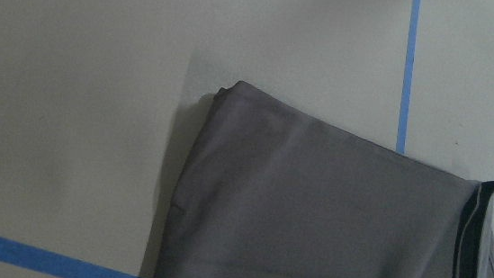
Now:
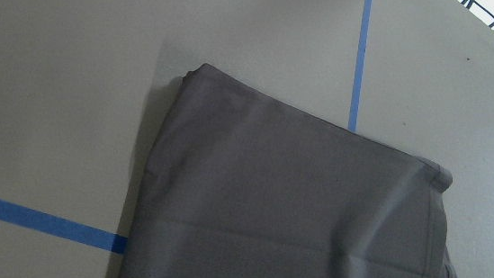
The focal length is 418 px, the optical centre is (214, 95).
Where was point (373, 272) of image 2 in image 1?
out of view
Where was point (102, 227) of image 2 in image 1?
[122, 268]
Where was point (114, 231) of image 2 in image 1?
[136, 274]
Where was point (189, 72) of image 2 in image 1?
[221, 89]
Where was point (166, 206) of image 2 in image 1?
[195, 244]
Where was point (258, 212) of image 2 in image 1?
[299, 249]
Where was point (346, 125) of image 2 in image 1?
[395, 146]
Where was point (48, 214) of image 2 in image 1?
[60, 257]
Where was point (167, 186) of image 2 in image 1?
[197, 221]
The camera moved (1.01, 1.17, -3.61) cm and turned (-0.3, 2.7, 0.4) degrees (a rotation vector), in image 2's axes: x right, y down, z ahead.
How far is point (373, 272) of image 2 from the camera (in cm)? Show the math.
Match in image 1: out of view, so can't triangulate
Depth ≈ 36.4 cm
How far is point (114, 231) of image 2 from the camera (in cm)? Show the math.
Match in image 1: (136, 274)
Lens distortion: small
Without the rotation = (136, 274) rotated by (0.3, -2.7, -0.4) degrees = (117, 274)
Disparity in y = 274 − 231 = 43 px
Pixels from centre = 274 − 95 = 179 px
Depth = (focal length × move down − pixels from centre × move ahead) / disparity = (418 × 1.17 − 179 × (-3.61)) / 43 = (489.06 − (-646.19)) / 43 = 1135.25 / 43 = 26.4 cm
